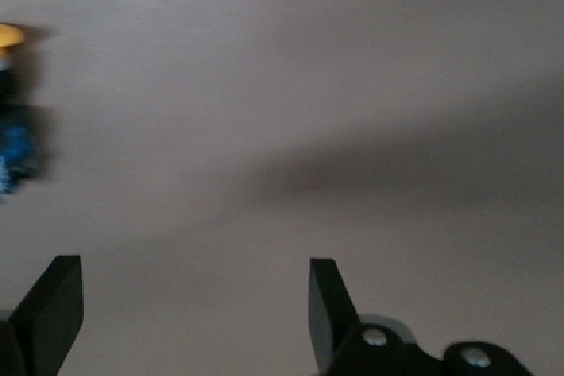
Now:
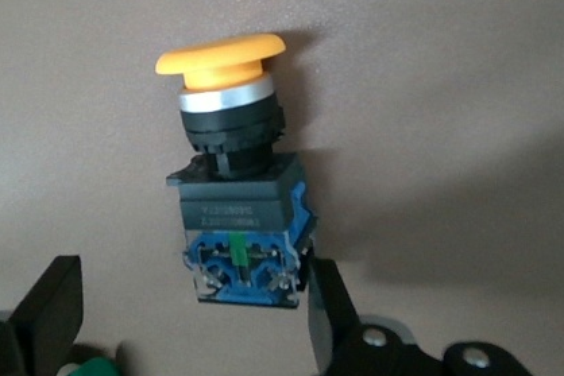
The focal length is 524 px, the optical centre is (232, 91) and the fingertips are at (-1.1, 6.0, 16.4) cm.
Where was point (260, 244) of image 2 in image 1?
out of view
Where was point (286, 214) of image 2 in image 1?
[2, 146]
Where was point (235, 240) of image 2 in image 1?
out of view
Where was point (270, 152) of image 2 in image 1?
[2, 104]
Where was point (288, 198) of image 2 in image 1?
[5, 136]
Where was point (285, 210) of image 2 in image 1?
[1, 144]
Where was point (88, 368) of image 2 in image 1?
out of view
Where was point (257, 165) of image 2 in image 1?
out of view
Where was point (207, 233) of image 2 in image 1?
out of view
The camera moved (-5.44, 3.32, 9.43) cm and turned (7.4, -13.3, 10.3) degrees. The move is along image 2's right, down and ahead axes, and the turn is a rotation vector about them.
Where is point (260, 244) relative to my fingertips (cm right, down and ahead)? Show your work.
Same point in image 1: out of view, so can't triangulate
Estimated depth ~ 15.0 cm
Right of the camera = (x - centre x) * depth / focal length = (260 - 232) * 15.0 / 524 = 0.8 cm
Down from the camera = (y - centre y) * depth / focal length = (244 - 91) * 15.0 / 524 = 4.4 cm
Offset = (right, down, depth) - fingertips = (0.8, 4.4, 15.0) - (-1.1, 6.0, 16.4) = (1.9, -1.6, -1.4) cm
Between the fingers? maybe
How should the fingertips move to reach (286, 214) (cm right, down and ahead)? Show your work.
Same point in image 1: (2, 146)
Lens distortion: small
With the camera's turn undone = (2, 146) rotated by (-7.4, 13.3, -10.3) degrees = (150, 238)
Disparity in x = 150 - 286 = -136 px
Pixels from centre = 150 - 232 = -82 px
Depth = (focal length * move right - pixels from centre * move ahead) / disparity = (524 * (-5.44) - (-82) * 9.43) / (-136) = (-2850.56 - (-773.26)) / (-136) = -2077.3 / (-136) = 15.3 cm
Right of the camera = (x - centre x) * depth / focal length = (286 - 232) * 15.3 / 524 = 1.6 cm
Down from the camera = (y - centre y) * depth / focal length = (214 - 91) * 15.3 / 524 = 3.6 cm
Offset = (right, down, depth) - fingertips = (1.6, 3.6, 15.3) - (-1.1, 6.0, 16.4) = (2.7, -2.4, -1.1) cm
Between the fingers? no
